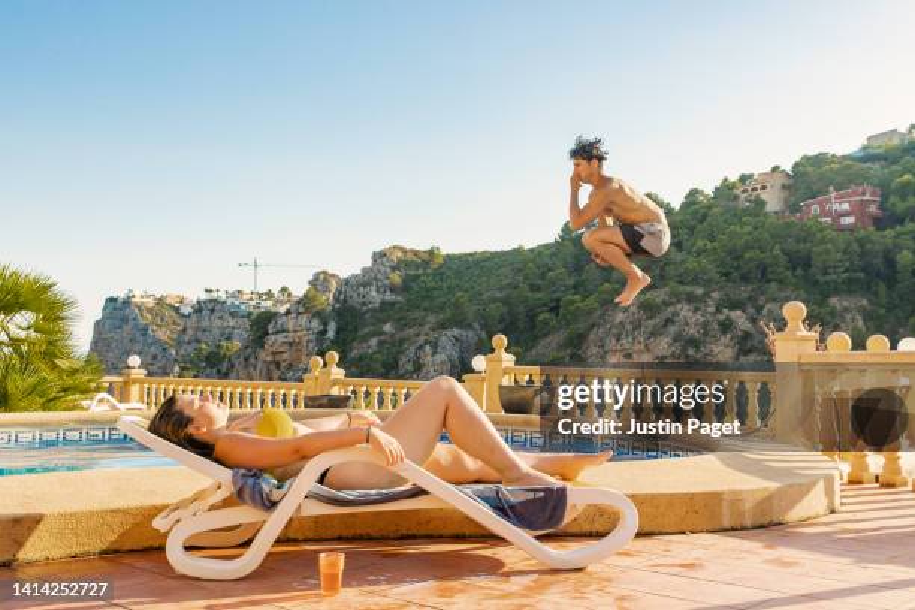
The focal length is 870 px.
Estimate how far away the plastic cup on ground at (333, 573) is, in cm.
339.8
